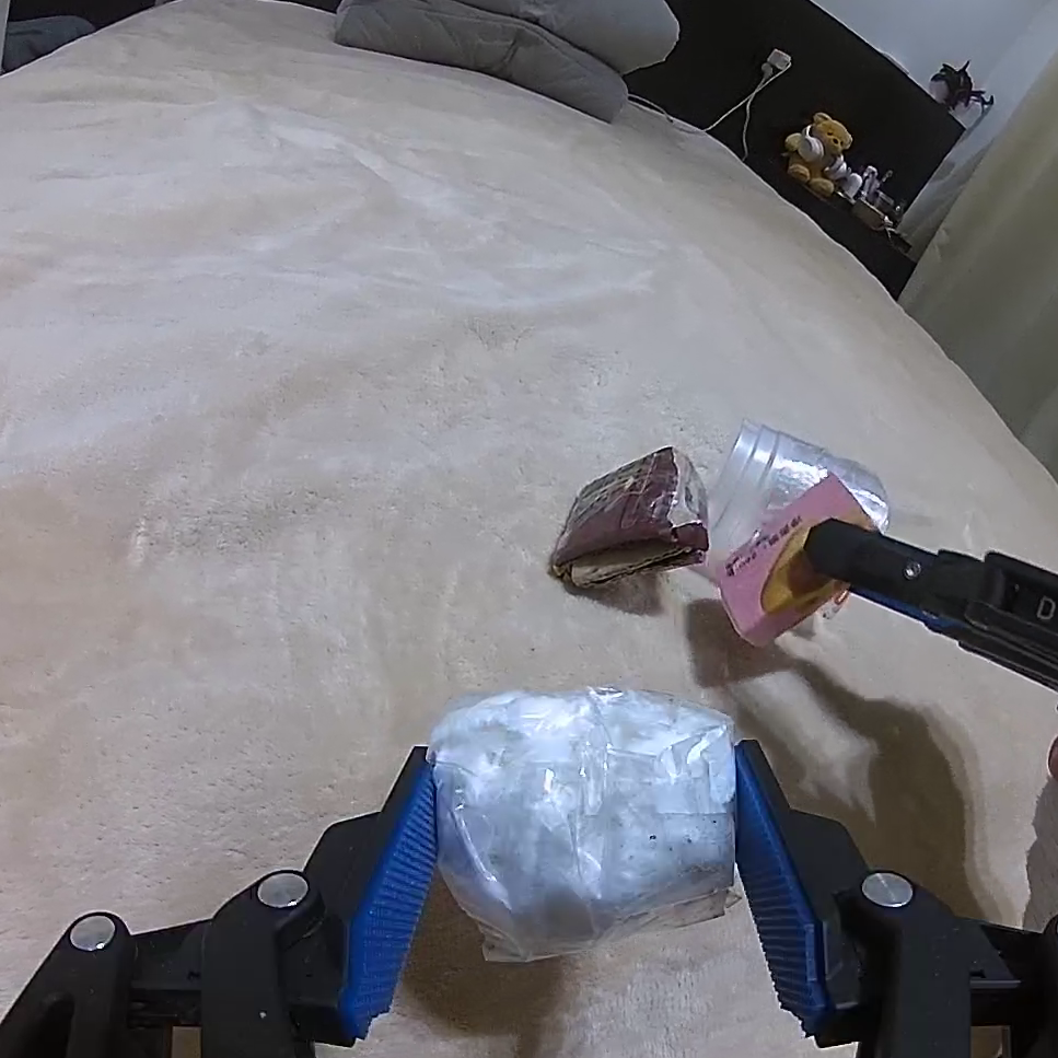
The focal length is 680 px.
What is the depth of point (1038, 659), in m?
0.148
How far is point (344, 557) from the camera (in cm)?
20.2
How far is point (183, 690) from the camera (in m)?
0.147
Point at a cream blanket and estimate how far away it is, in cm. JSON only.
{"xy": [150, 326], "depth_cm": 22.2}
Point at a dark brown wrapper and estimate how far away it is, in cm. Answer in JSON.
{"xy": [637, 524], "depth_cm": 23.3}
